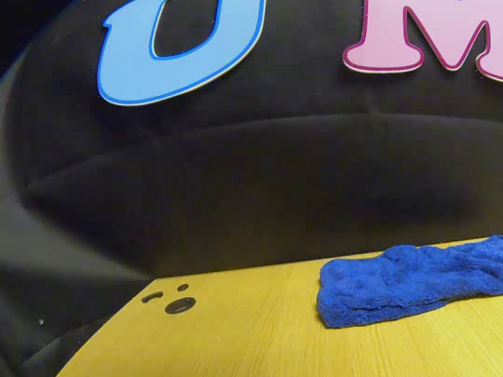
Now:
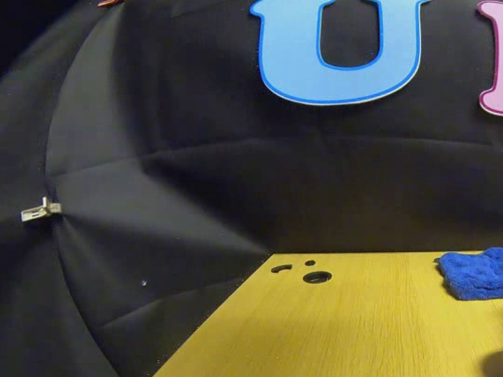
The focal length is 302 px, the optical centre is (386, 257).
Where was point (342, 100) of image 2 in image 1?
[173, 92]
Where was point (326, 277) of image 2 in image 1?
[190, 305]
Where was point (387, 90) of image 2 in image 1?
[222, 68]
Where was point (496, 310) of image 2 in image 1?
[382, 338]
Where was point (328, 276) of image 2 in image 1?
[192, 302]
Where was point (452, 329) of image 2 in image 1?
out of view
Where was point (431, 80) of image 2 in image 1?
[279, 47]
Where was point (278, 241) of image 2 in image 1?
[155, 265]
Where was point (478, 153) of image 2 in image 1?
[349, 126]
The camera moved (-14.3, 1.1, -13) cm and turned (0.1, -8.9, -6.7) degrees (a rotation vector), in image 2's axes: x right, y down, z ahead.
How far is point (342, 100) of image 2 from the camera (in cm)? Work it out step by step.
Same point in image 1: (173, 92)
Lens distortion: too large to triangulate
Depth ≈ 45.9 cm
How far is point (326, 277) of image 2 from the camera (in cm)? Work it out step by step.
Same point in image 1: (190, 305)
Lens distortion: too large to triangulate
Depth ≈ 58.2 cm
